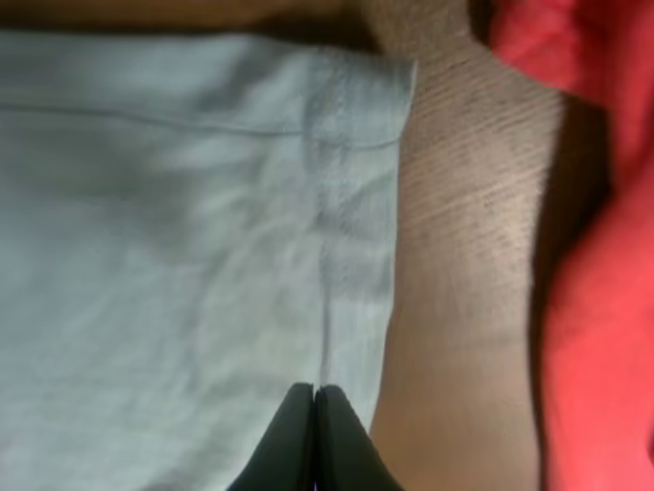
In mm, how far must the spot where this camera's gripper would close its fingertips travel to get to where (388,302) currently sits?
57

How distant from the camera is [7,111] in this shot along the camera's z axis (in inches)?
4.06

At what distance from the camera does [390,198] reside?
0.411 feet

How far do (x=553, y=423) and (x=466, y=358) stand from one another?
0.053 meters

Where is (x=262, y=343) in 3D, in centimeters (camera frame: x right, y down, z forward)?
(-2.2, 3.2, 14.7)

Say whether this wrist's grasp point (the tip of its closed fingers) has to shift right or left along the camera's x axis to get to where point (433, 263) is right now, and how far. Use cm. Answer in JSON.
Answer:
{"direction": "right", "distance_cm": 3.7}

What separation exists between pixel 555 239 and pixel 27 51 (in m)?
0.152

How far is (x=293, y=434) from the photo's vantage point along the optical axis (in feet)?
0.227

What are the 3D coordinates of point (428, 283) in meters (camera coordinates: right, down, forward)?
(0.033, 0.012, 0.146)

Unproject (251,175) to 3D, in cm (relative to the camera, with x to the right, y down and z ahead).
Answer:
(-2.0, -1.9, 11.8)

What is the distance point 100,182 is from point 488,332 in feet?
0.448

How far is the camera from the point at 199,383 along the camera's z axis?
0.154 meters

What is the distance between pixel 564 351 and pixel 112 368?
15.7cm

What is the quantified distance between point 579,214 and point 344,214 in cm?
7.4

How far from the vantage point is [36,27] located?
0.094m

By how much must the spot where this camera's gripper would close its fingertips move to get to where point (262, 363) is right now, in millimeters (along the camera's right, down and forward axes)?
(-19, 6, 56)

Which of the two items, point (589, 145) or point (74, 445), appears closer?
point (589, 145)

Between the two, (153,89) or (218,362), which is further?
(218,362)

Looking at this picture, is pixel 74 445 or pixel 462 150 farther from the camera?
pixel 74 445

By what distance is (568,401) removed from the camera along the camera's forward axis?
0.173 meters

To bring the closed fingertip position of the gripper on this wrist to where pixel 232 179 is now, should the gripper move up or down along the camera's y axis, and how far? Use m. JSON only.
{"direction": "up", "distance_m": 0.052}

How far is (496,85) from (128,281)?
117 mm

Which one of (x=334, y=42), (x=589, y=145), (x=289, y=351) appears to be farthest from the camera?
(x=289, y=351)

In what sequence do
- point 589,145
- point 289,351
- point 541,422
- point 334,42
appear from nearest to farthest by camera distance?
point 334,42
point 589,145
point 289,351
point 541,422

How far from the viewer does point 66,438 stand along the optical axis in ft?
0.525

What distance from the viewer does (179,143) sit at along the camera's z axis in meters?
0.111

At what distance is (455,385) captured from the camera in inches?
6.96
